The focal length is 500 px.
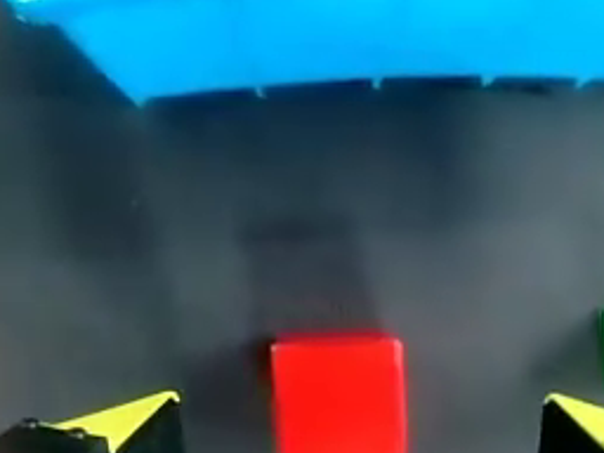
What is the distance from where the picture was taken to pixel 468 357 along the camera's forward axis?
0.131 m

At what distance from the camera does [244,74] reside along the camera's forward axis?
0.424 feet

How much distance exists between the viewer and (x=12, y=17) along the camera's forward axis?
0.153 metres

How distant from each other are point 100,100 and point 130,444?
106mm

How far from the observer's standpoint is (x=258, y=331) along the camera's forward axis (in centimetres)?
13.5

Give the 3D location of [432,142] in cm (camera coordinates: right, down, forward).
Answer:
(3.8, -2.5, 14.0)

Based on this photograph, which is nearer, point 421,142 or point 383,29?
point 383,29

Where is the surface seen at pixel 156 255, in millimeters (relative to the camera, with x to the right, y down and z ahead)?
(-42, 8, 139)

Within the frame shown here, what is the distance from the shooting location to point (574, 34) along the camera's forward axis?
0.343ft

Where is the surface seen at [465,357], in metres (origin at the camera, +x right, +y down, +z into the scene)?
(0.046, 0.037, 0.131)

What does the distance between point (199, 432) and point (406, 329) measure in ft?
0.218

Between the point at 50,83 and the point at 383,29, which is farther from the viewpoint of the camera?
the point at 50,83

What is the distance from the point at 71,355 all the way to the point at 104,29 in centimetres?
9.4

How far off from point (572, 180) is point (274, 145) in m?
0.092

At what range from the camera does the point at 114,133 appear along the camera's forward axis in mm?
145

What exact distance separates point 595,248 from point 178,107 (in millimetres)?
136

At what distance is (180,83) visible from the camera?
0.432 feet

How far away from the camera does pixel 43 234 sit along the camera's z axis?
0.141 metres

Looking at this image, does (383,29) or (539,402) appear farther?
(539,402)

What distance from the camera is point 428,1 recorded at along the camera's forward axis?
9.2cm

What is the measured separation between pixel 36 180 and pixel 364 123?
0.345 ft
